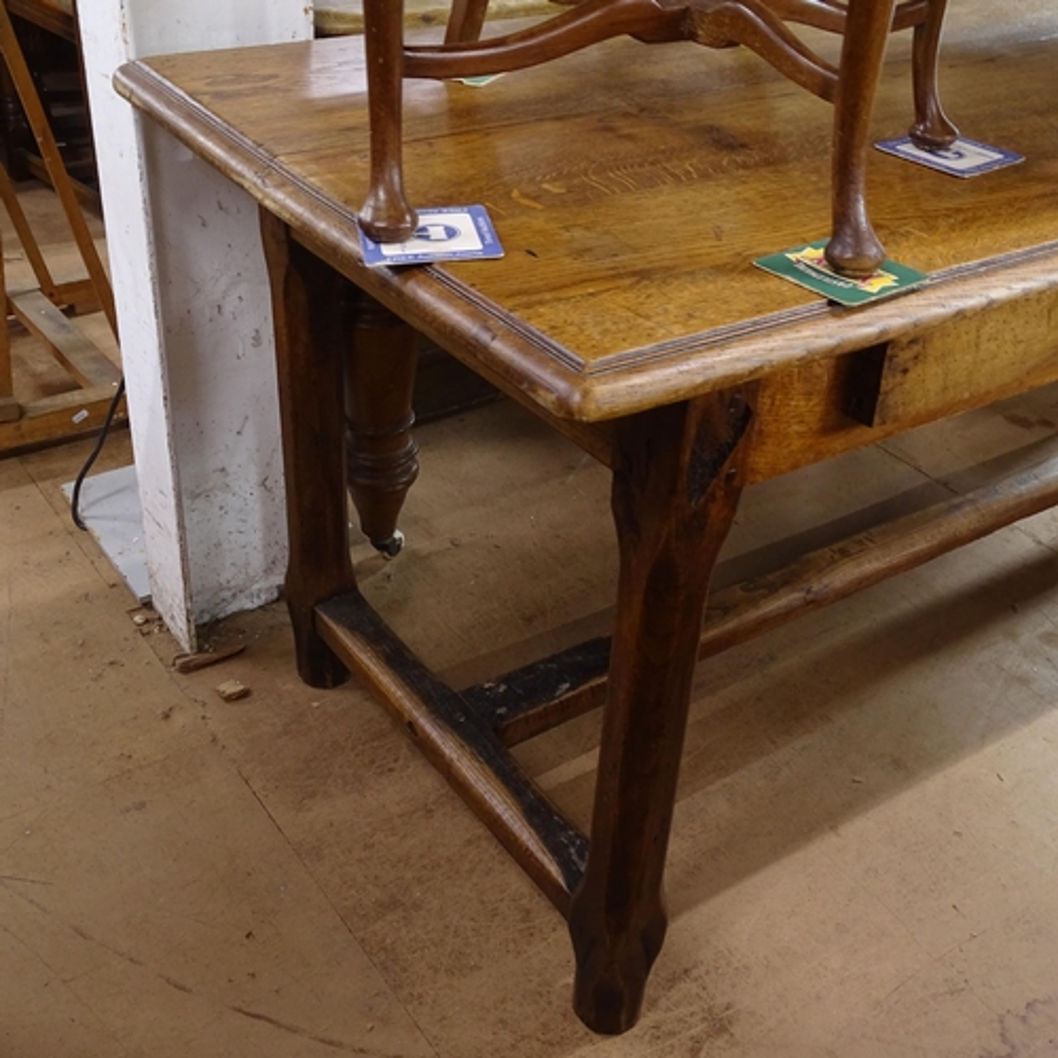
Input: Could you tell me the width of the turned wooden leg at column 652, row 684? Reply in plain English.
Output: I'd put it at 0.07 m.
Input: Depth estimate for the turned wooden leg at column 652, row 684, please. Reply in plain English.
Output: Approximately 1.91 m.
